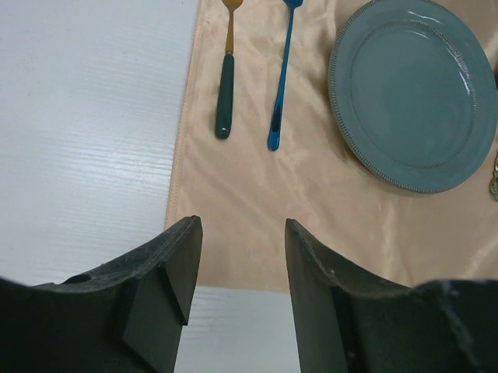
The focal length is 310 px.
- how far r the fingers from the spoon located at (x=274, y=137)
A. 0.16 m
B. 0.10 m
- A
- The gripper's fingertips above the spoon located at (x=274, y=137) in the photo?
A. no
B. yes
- A
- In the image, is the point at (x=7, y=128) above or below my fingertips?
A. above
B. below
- A
